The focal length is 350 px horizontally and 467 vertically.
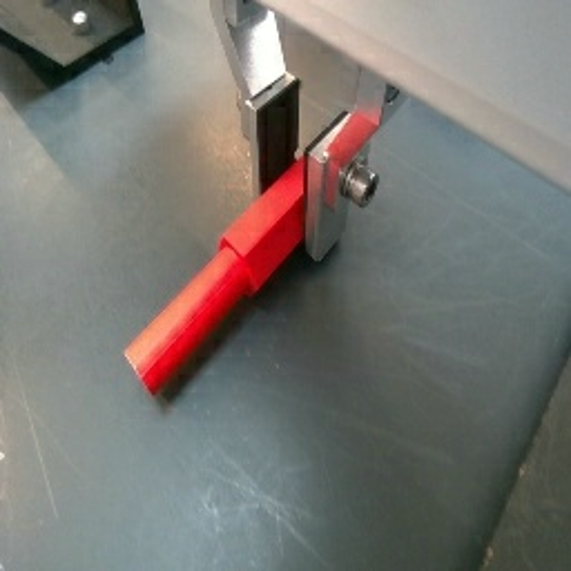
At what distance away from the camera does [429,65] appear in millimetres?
64

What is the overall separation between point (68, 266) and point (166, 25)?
15.8 cm

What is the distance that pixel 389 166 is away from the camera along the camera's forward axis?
170mm

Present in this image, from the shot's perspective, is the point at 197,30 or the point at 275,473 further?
the point at 197,30

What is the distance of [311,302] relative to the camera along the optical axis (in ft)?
0.455

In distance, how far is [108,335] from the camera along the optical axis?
0.136 metres

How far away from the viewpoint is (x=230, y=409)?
0.399ft

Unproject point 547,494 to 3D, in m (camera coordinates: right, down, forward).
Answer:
(0.073, 0.042, 0.093)

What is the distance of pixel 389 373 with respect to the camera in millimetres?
124

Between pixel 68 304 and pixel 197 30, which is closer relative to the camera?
pixel 68 304

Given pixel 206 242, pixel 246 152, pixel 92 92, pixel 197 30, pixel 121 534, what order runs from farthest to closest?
pixel 197 30
pixel 92 92
pixel 246 152
pixel 206 242
pixel 121 534

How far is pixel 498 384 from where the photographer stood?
0.121 meters

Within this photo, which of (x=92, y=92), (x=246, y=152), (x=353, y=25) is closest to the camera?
(x=353, y=25)

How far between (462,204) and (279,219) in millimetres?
86

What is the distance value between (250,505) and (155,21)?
249 mm

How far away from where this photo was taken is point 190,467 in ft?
0.372

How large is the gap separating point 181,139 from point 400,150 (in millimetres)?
114

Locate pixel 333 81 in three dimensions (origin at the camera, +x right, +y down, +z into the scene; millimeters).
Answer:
(32, -90, 203)

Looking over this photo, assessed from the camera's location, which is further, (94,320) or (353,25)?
(94,320)

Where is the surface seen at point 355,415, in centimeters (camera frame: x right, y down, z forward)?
(2.6, 3.3, 11.8)

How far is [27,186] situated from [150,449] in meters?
0.131

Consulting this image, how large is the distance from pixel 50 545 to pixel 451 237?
169 millimetres

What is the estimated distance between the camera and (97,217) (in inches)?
6.46
